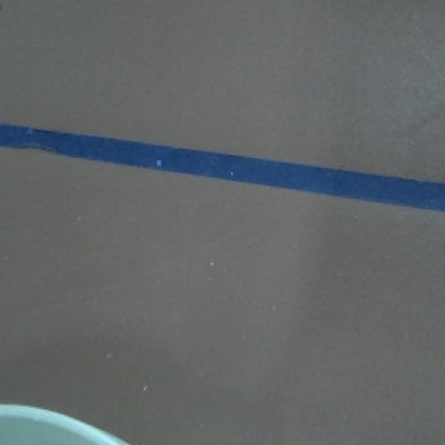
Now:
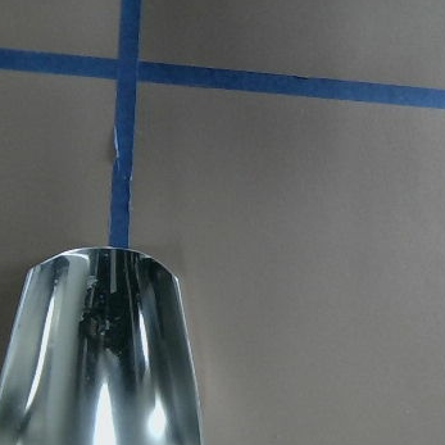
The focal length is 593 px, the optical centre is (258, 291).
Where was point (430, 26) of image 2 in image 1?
out of view
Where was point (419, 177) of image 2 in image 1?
out of view
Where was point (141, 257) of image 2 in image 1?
out of view
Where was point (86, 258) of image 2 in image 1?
out of view
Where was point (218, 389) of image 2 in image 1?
out of view
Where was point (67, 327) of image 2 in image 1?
out of view
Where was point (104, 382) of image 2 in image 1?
out of view
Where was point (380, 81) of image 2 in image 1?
out of view
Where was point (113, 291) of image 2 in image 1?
out of view
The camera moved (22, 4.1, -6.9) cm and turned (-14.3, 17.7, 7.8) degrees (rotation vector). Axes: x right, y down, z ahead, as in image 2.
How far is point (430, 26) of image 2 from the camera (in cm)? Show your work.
Match in image 1: out of view, so can't triangulate
Estimated depth ~ 31.3 cm
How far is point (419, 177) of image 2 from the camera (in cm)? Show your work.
Match in image 1: out of view, so can't triangulate
Estimated depth ~ 31.8 cm
